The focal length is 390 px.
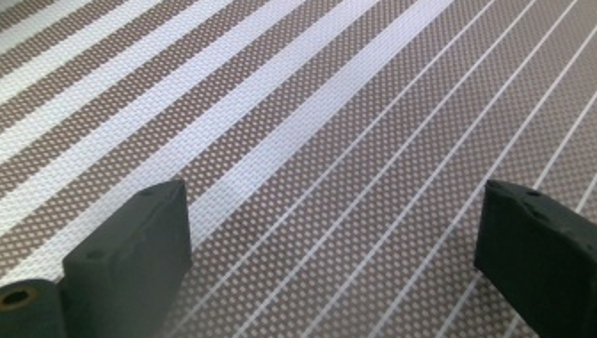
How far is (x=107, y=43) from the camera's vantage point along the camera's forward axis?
0.486ft

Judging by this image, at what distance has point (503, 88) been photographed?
0.438 ft

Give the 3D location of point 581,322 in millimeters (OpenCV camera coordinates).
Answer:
(46, 25, 62)

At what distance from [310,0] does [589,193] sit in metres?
0.12

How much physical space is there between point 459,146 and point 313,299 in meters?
0.07

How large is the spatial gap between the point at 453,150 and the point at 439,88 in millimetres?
25

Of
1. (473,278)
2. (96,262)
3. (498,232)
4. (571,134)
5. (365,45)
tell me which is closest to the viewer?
(96,262)

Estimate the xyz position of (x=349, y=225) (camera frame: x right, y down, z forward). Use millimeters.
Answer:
(15, 16, 111)

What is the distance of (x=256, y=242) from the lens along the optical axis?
0.11 metres

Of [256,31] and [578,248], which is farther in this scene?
[256,31]

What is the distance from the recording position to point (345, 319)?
0.10 meters

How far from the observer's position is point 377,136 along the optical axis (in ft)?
0.41

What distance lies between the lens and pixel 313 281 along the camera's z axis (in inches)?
4.06

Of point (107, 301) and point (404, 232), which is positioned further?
point (404, 232)

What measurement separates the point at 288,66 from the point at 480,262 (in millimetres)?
90

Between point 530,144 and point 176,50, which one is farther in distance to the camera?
point 176,50

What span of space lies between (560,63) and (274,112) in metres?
0.10

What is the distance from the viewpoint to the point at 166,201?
80mm

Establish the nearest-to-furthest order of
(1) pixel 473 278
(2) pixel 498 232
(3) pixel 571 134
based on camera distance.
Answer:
(2) pixel 498 232, (1) pixel 473 278, (3) pixel 571 134

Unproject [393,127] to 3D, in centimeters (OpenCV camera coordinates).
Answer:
(3.1, -1.4, 12.6)

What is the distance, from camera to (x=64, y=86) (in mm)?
138

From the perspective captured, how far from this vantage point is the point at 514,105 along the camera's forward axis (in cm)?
13.0

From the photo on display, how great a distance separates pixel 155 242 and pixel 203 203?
40 millimetres
